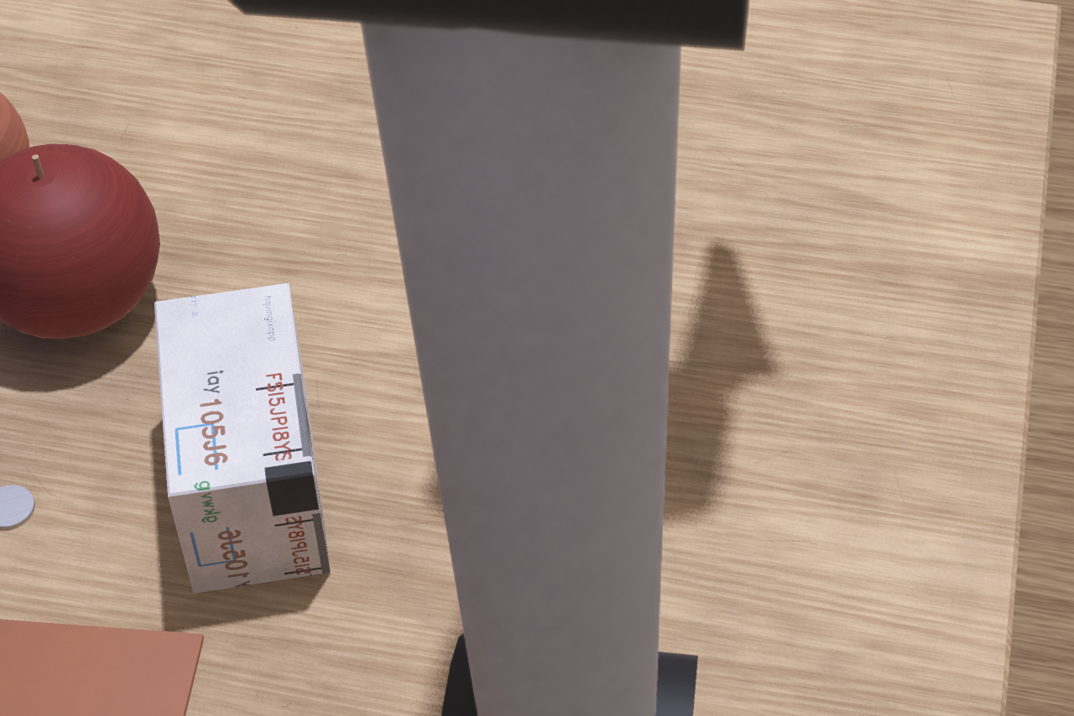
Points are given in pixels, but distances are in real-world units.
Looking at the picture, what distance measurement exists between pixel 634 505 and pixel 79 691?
0.360m

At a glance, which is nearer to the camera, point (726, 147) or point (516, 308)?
point (516, 308)

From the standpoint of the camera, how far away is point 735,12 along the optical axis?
249 mm

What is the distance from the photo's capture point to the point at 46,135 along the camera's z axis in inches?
35.10

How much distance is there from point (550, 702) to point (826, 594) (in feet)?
0.894

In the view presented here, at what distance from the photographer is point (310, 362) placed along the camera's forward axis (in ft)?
2.632

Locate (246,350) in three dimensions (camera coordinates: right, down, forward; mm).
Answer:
(-106, -3, 726)

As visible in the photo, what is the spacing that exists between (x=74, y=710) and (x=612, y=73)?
0.478 m

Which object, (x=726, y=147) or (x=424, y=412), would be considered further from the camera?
(x=726, y=147)

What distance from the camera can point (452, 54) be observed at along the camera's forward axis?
0.900 feet

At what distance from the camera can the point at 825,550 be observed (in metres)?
0.739

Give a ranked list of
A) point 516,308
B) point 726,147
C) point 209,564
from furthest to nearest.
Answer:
point 726,147 → point 209,564 → point 516,308

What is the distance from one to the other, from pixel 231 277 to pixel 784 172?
243 millimetres

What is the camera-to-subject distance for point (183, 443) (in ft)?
2.293

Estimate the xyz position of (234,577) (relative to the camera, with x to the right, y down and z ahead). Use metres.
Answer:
(-0.110, 0.080, 0.727)

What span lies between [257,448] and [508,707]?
0.236 metres

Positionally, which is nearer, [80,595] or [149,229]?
[80,595]

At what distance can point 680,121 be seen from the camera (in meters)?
0.891

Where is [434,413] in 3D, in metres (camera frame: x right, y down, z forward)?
(-0.020, 0.011, 0.379)

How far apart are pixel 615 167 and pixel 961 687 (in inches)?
17.58

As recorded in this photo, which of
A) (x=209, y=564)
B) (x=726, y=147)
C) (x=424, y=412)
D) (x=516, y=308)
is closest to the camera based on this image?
(x=516, y=308)

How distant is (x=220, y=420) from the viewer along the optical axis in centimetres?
70.5

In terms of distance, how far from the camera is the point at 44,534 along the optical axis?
749mm
